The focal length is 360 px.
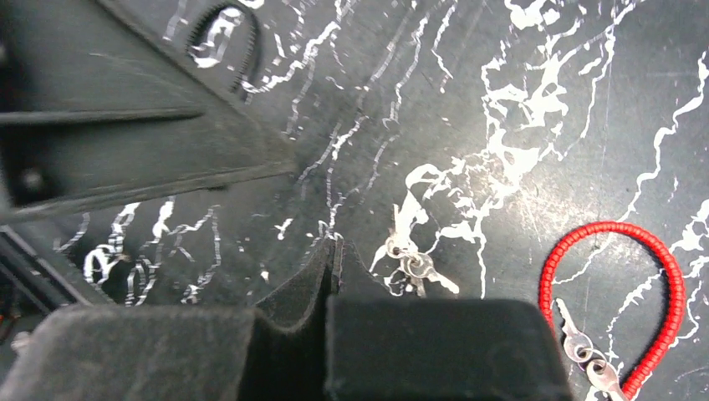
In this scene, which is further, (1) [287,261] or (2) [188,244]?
(2) [188,244]

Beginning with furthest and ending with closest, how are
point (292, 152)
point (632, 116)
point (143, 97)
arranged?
point (632, 116)
point (292, 152)
point (143, 97)

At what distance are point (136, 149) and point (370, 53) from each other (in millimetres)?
168

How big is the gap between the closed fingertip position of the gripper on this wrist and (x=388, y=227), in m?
0.08

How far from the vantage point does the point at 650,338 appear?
7.09 inches

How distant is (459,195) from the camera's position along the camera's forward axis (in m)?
0.21

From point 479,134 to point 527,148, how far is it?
0.089 feet

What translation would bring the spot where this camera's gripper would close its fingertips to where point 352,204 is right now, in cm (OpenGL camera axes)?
(0.6, 1.8, -8.2)

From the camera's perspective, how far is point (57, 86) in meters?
0.09

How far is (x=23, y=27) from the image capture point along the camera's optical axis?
0.09 meters

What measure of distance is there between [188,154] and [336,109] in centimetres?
14.0

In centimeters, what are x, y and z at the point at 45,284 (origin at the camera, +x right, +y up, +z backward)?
(-27.0, -7.0, -31.3)

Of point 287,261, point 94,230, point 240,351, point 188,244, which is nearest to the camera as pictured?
point 240,351

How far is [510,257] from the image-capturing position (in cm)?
20.1

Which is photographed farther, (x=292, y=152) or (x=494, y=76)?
(x=494, y=76)

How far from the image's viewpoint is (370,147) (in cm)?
22.9

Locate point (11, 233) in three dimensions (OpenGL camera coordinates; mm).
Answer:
(-315, -27, -329)

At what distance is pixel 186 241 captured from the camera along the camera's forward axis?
0.27m

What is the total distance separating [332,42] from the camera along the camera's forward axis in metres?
0.24

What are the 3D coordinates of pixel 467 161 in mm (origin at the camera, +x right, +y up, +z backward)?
(66, 25, -211)

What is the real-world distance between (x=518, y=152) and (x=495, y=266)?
0.07 metres

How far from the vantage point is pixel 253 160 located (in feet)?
0.40

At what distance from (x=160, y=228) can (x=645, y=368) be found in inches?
12.43

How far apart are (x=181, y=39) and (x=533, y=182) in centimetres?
27.3

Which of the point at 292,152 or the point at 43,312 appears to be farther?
the point at 43,312

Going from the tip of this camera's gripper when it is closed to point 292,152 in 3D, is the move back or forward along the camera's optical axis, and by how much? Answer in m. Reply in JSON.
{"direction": "back", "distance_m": 0.019}

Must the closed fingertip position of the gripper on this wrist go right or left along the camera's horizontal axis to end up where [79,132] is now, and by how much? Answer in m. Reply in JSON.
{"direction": "left", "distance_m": 0.066}
